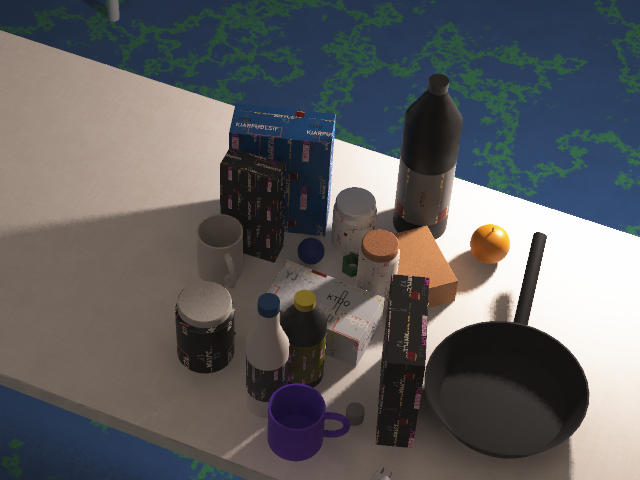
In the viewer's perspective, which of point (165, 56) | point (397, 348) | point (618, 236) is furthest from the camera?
point (165, 56)

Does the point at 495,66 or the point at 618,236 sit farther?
the point at 495,66

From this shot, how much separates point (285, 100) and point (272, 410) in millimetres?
1522

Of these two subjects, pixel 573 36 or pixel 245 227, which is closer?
pixel 245 227

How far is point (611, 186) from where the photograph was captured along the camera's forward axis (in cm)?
341.3

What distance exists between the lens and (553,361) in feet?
7.397

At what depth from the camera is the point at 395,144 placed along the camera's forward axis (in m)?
3.473

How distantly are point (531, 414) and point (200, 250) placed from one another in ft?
1.825

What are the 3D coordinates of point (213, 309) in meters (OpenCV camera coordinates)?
(-0.152, 0.100, 2.162)

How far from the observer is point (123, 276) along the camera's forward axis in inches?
92.74

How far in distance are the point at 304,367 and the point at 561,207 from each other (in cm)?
133.1

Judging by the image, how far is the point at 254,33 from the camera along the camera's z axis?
3.710m

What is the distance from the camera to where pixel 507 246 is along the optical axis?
7.789ft

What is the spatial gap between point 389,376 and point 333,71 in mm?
1695

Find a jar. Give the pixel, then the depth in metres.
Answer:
[352, 219], 2.336 metres

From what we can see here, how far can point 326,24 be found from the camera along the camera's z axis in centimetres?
374.3

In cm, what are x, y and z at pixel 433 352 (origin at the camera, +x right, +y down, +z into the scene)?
(16.7, 16.6, 222.5)

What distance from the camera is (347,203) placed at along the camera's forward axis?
234.6 centimetres

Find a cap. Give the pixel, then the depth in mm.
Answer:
[355,413], 2175 mm
